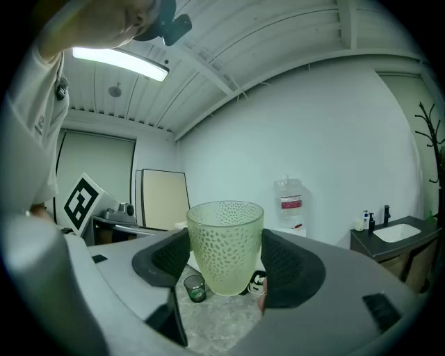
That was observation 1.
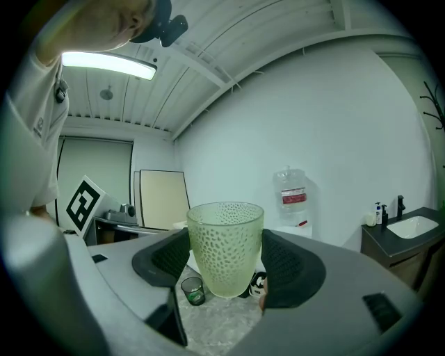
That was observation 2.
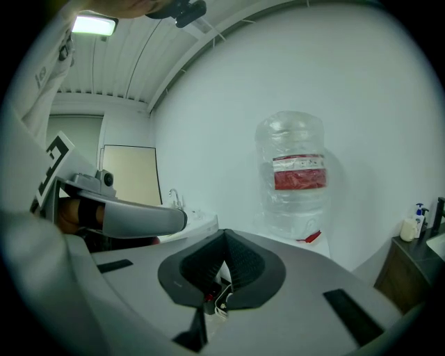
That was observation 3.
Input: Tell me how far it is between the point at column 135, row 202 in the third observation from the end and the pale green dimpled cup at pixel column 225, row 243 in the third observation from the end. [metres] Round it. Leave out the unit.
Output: 2.3
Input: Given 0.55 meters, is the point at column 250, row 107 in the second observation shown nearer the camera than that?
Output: no
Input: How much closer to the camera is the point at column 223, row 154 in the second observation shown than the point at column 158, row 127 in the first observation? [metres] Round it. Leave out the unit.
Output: 0.7
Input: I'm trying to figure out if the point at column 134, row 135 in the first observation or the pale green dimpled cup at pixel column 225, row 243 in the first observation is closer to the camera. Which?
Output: pale green dimpled cup at pixel column 225, row 243 in the first observation
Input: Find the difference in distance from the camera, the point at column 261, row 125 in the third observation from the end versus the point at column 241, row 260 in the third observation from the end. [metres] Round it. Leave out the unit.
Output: 1.2
